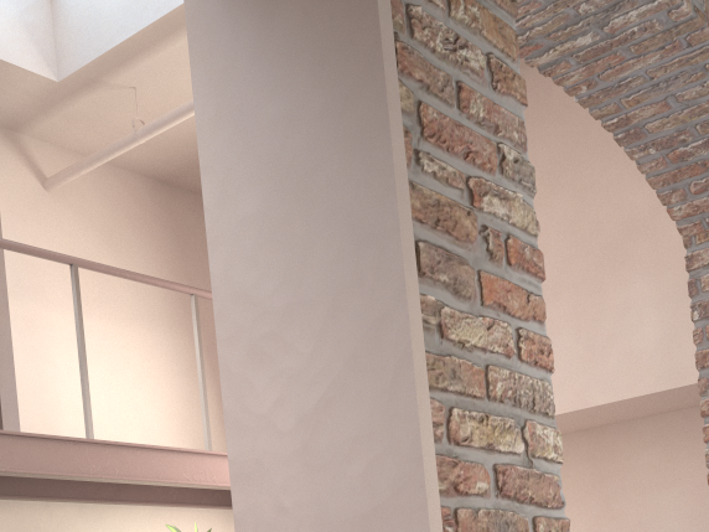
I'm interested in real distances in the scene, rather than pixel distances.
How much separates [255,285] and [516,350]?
446 millimetres

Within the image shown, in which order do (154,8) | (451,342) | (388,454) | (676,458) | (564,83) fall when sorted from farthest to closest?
(676,458) > (154,8) > (564,83) > (451,342) > (388,454)

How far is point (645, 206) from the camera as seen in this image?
21.4 feet

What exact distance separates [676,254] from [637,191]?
43 centimetres

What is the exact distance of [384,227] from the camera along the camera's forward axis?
174cm

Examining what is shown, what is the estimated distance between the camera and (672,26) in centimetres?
308

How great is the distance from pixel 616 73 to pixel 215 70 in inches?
60.8

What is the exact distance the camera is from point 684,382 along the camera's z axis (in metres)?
6.14

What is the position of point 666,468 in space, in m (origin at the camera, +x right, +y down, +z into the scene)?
(1.88, 1.17, 6.79)

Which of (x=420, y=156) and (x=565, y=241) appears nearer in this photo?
(x=420, y=156)

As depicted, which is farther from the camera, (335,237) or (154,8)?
(154,8)

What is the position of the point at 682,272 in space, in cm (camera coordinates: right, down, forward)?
(174, 4, 629)

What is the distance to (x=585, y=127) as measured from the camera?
6.85 meters

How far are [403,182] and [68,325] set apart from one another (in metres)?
5.61

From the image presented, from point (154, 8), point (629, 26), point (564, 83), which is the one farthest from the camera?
point (154, 8)

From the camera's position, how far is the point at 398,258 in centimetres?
172

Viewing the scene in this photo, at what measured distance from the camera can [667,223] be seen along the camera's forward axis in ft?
21.0

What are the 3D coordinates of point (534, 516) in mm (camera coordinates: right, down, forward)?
(304, 403, 1857)

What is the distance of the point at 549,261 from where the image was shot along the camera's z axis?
6.81 metres

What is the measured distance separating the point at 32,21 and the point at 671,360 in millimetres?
3892

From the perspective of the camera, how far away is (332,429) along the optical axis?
5.68 feet

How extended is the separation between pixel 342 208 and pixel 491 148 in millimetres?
345

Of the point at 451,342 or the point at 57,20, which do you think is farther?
the point at 57,20
